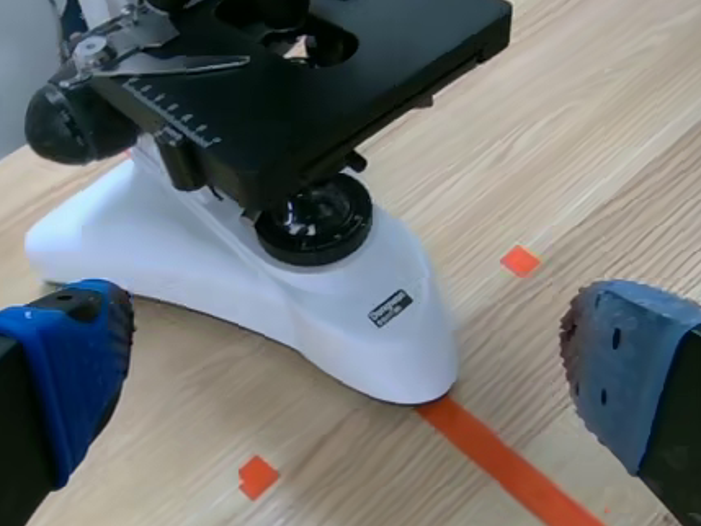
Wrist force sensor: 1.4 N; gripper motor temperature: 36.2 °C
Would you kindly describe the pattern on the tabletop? The tabletop has a light wood-grain pattern with fine streaks.
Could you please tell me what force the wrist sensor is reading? The wrist force sensor is reading 1.4 N.
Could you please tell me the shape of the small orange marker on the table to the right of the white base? Roughly square
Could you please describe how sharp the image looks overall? Slightly soft, with limited fine detail
Give me the direct distance from the microscope seen at (260, 280) to the spot at (391, 469). 0.121 meters
